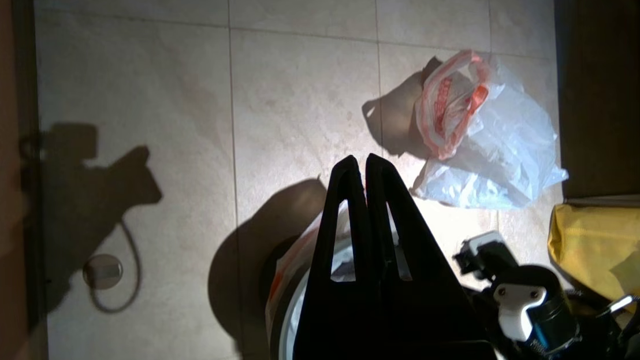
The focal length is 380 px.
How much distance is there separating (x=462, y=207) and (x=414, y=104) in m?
0.251

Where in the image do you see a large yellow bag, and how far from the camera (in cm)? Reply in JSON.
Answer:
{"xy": [611, 249], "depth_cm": 81.0}

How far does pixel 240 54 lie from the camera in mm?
729

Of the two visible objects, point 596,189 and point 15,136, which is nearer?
point 15,136

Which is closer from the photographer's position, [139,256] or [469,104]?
[469,104]

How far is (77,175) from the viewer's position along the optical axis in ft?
2.113

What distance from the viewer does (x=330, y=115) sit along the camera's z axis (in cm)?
77.5

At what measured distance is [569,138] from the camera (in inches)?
37.62

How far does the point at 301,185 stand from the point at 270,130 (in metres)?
0.124

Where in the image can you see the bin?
(282, 318)

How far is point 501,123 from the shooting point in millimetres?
588

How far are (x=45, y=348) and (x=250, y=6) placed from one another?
701 mm

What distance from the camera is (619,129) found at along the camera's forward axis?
1008 millimetres

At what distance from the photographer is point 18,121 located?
0.573 metres

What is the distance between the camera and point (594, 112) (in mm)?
985

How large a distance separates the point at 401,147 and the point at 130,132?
0.536m

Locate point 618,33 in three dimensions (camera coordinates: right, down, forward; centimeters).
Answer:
(84.0, -41.2, 102.7)

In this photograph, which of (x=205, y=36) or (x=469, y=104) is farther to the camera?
(x=205, y=36)

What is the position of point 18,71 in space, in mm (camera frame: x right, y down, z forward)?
(-461, -166, 580)
